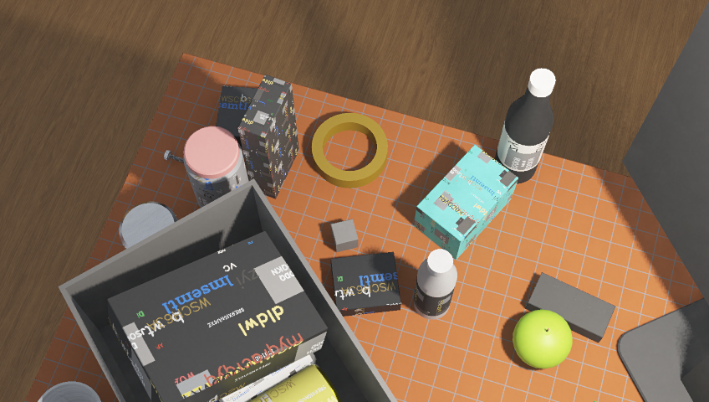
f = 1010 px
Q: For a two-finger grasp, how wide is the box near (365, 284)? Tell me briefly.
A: Edge to edge, the box near (365, 284) spans 8cm.
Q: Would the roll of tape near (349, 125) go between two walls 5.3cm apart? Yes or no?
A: no
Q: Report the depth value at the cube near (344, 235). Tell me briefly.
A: Seen from the camera, the cube near (344, 235) lies at a depth of 134cm.
